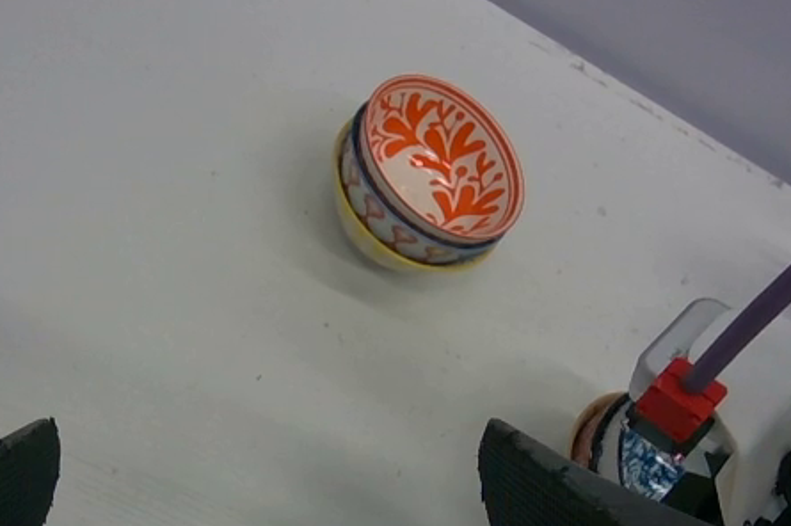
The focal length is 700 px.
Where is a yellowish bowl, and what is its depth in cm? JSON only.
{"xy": [365, 242], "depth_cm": 42.4}
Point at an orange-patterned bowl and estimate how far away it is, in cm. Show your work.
Pixel: (439, 155)
Endpoints: (371, 97), (514, 222)
Size in pixels = √((514 − 371)² + (222 − 97)²) = 190 px
Real size ≈ 11.4 cm
Depth = focal length × real size / size in pixels = 700 × 11.4 / 190 = 42.0 cm
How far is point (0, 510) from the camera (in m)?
0.12
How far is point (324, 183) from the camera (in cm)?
48.1
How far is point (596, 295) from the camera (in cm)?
53.0
